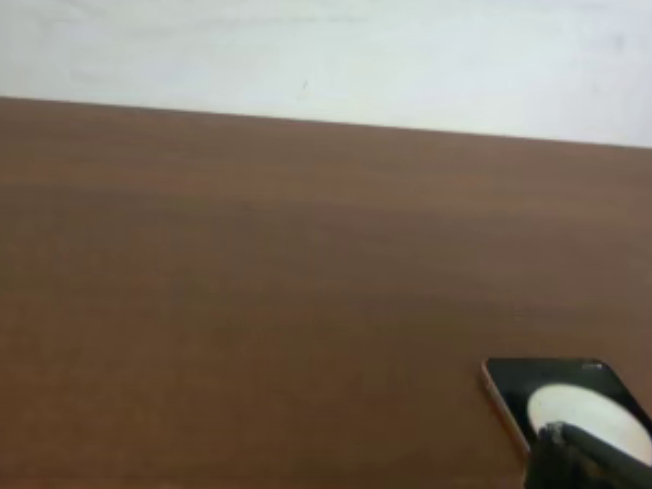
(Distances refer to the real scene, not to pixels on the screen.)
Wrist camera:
The segment joining point (1, 376) and point (136, 306) has a length of 8.4 cm.
Point (461, 479) and point (216, 470) are 10.8 cm apart.
Between point (208, 339) and point (291, 193), the distance is 17.7 cm.
The range from the camera to point (461, 479) is 32.9 cm.
